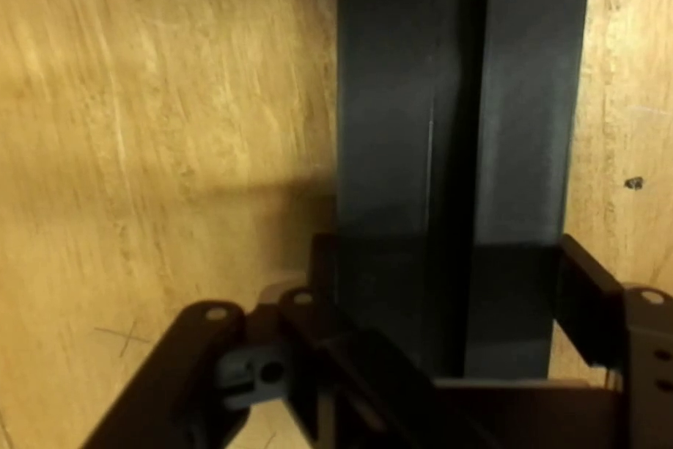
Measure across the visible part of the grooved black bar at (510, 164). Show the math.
Actual size: about 2.4 cm
Edge pixels: (478, 161), (567, 170)
Size in pixels = sqrt((567 - 478)^2 + (170 - 161)^2) = 89 px
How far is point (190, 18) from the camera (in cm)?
15.5
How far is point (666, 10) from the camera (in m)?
0.156
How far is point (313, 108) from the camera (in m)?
0.164
